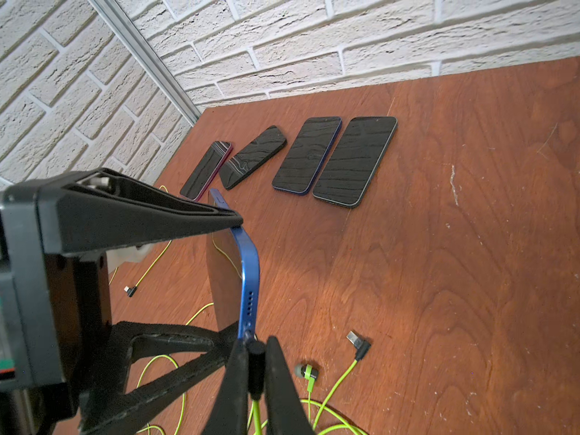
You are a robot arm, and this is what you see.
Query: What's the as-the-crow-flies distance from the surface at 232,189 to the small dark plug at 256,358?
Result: Roughly 39.5 cm.
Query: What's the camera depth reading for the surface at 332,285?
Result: Roughly 29.2 cm.
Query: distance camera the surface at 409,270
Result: Roughly 27.1 cm.
